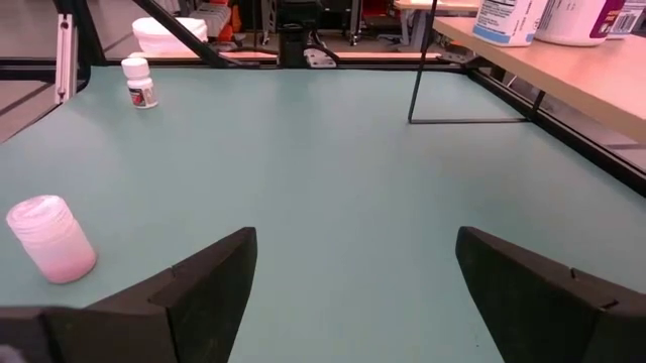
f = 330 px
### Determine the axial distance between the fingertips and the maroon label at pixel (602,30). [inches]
About 8.9 inches along the axis.

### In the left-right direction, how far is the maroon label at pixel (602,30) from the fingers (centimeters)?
24.0 centimeters right, roughly.

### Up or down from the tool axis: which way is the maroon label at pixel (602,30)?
Go up.

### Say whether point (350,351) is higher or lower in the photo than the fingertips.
In the photo, point (350,351) appears lower than the fingertips.

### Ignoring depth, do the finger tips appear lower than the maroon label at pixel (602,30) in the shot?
Yes.

